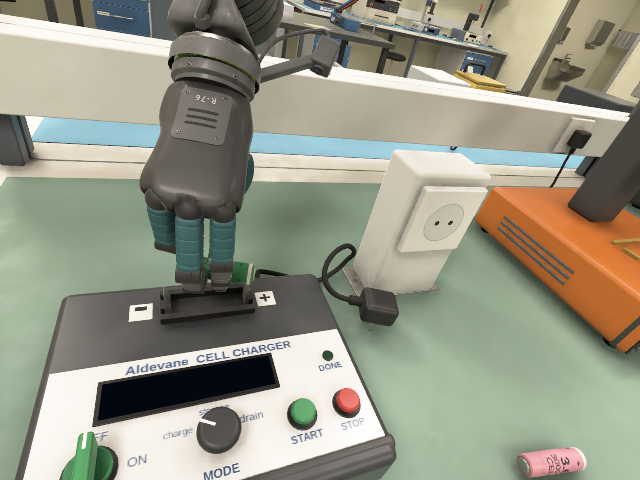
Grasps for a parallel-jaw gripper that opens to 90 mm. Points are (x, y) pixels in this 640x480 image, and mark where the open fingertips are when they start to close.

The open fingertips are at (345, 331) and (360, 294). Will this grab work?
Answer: No

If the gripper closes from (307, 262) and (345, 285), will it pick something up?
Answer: Yes

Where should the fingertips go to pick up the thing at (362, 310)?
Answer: [[316, 266], [341, 285]]

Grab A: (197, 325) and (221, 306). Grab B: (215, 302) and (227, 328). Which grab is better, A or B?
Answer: B

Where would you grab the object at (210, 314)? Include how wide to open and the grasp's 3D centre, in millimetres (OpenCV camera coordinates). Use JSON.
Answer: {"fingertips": [[208, 303], [211, 328]], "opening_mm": 29, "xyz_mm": [-99, 68, 316]}

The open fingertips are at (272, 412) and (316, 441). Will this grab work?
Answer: No

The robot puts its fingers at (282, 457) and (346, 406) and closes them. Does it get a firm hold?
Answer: No

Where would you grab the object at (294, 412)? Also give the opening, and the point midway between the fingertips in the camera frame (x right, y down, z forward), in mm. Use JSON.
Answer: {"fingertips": [[275, 404], [327, 425]], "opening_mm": 41, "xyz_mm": [-14, 129, 260]}

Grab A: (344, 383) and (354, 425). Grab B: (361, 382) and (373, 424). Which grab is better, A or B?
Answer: A

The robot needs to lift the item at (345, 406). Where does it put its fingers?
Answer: [[323, 390], [370, 417]]

